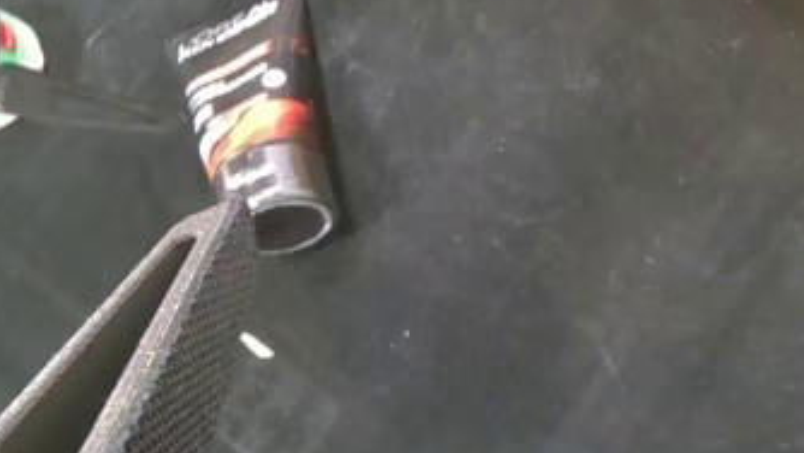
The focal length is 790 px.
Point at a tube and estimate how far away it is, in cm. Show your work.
Position in the image: (258, 102)
Endpoints: (196, 130), (326, 106)
Size in the image = sqrt((326 - 196)^2 + (130 - 106)^2) = 132 px
Actual size: about 5.7 cm
Distance = focal length * actual size / size in the image = 790 * 5.7 / 132 = 34.1 cm
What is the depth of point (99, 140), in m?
0.391
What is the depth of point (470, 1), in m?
0.355
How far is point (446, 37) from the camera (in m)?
0.356
